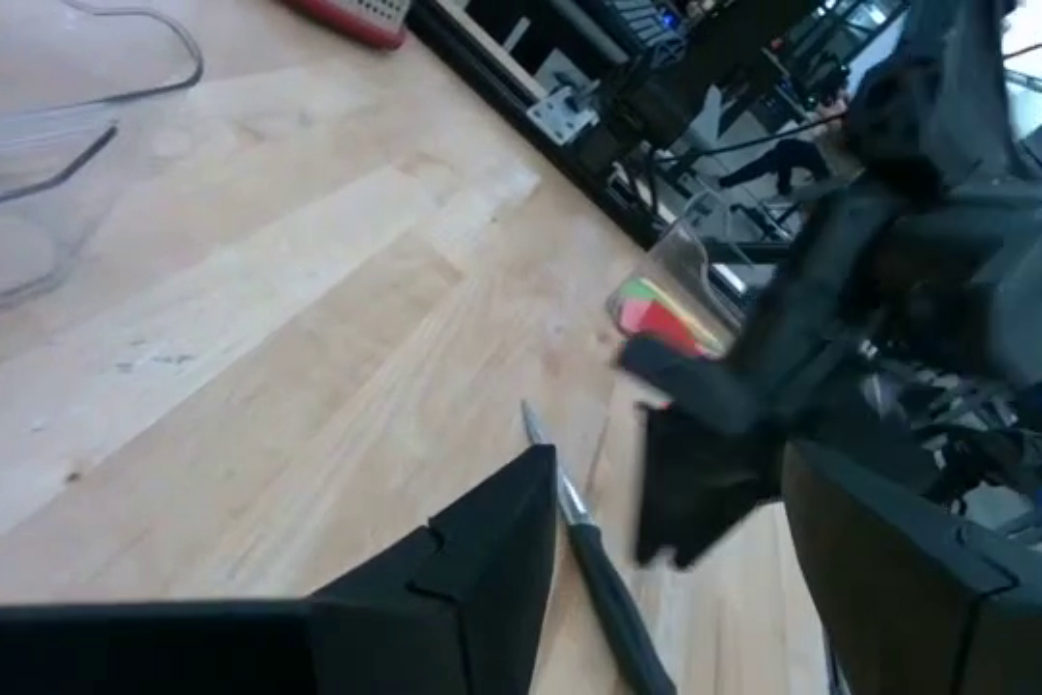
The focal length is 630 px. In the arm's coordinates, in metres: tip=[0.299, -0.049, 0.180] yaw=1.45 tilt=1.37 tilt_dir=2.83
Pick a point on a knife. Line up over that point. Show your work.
Knife: pixel (601, 566)
Spot straight below the gripper: below the picture
Offset right in the picture: about 0.135 m
Offset up in the picture: about 0.130 m
Picture right, in the arm's axes = (cos(yaw), sin(yaw)) = (cos(1.45), sin(1.45)) = (0.121, 0.993)
Picture up, in the arm's axes = (-sin(yaw), cos(yaw)) = (-0.993, 0.121)
Move = offset right * picture right + offset up * picture up = 0.135 * (0.121, 0.993) + 0.130 * (-0.993, 0.121) = (-0.113, 0.150) m
Goal = tip + move = (0.299, -0.049) + (-0.113, 0.150) = (0.186, 0.101) m
Distance to move = sqrt((-0.113)^2 + 0.150^2) = 0.188 m
Lined up already (within 0.02 m)? 0.188 >= 0.02, so no
